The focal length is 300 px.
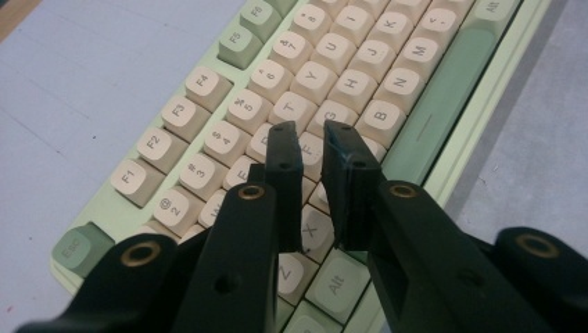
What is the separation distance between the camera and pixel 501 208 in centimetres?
13.2

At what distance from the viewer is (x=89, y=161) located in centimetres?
19.7

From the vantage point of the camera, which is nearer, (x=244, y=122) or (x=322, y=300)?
(x=322, y=300)

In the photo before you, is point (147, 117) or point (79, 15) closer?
point (147, 117)

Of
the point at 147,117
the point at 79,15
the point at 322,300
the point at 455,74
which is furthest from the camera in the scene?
the point at 79,15

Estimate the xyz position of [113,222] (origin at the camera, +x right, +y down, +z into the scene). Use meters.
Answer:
(-0.085, 0.026, 0.140)

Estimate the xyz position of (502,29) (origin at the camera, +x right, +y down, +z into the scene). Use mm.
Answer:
(96, -63, 138)

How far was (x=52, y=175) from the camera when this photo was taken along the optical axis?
19.9cm

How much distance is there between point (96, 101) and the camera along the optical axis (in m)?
0.216

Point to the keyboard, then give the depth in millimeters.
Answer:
[347,61], 147 millimeters

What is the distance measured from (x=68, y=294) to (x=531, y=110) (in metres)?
0.259

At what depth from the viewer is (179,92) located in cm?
15.4

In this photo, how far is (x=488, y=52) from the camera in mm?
133

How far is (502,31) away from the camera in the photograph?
139 mm

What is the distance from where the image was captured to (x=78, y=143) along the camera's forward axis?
20.5 centimetres

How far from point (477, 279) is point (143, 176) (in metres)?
0.132

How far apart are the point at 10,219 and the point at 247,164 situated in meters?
0.177

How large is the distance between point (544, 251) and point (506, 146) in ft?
0.326
